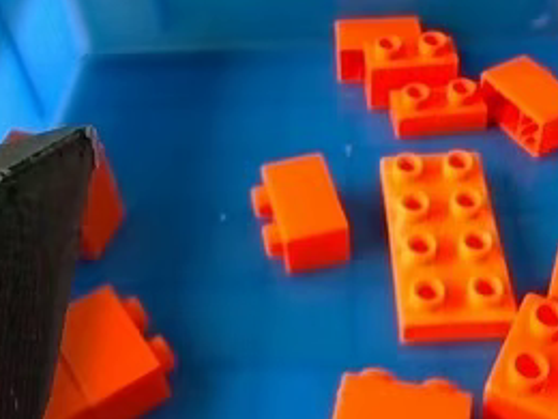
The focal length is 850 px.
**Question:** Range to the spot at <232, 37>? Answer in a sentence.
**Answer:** The picture puts the spot at <232, 37> at a depth of 31.2 centimetres.

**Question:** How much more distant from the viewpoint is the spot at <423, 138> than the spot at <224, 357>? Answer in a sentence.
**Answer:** Subtracting the depth of the spot at <224, 357> from that of the spot at <423, 138> gives 4.9 centimetres.

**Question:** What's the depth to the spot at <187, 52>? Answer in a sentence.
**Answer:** Looking through the camera, the spot at <187, 52> is about 31.6 centimetres away.

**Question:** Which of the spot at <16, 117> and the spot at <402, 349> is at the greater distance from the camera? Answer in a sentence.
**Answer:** When the spot at <16, 117> and the spot at <402, 349> are compared by camera distance, the farther is the spot at <16, 117>.

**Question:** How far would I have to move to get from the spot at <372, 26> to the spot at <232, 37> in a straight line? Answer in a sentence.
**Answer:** Taking depth into account, the spot at <372, 26> and the spot at <232, 37> are 5.3 centimetres apart.

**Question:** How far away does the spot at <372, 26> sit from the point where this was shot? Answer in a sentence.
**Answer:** The distance from the camera to the spot at <372, 26> comes out to 29.5 centimetres.

